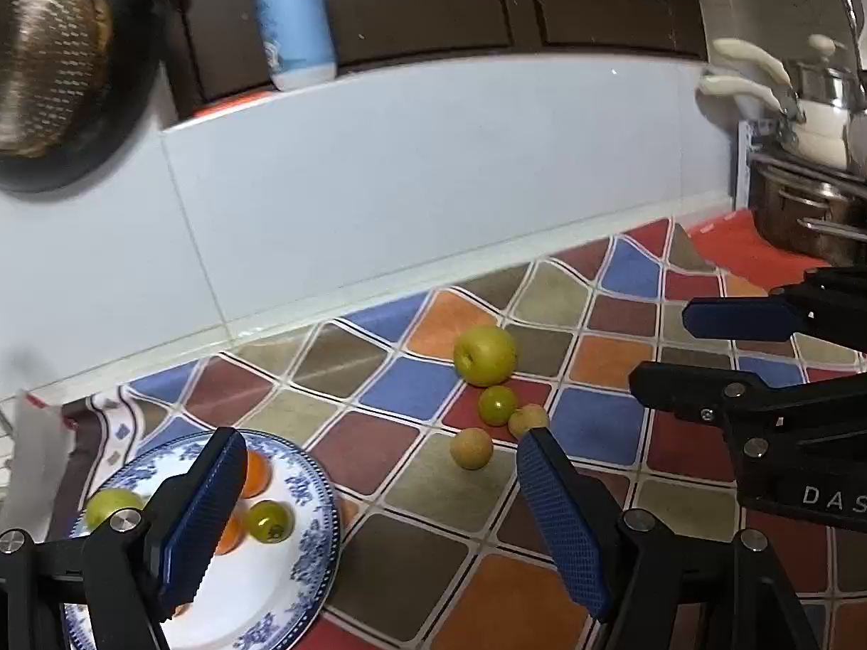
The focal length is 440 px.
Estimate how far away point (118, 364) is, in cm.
38.0
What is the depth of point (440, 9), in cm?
37.4
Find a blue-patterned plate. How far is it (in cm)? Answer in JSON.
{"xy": [262, 594], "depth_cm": 20.9}
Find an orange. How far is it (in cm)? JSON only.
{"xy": [262, 469], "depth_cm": 27.8}
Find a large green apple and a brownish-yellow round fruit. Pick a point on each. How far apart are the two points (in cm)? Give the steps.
Large green apple: pixel (483, 350), depth ≈ 31.9 cm
Brownish-yellow round fruit: pixel (471, 446), depth ≈ 26.5 cm
Offset in the image plane ≈ 6.0 cm
Depth offset = 31.9 - 26.5 = 5.4 cm
Total distance = sqrt(offset in the image plane^2 + depth offset^2) = sqrt(6.0^2 + 5.4^2) = 8.1 cm
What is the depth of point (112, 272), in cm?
34.3
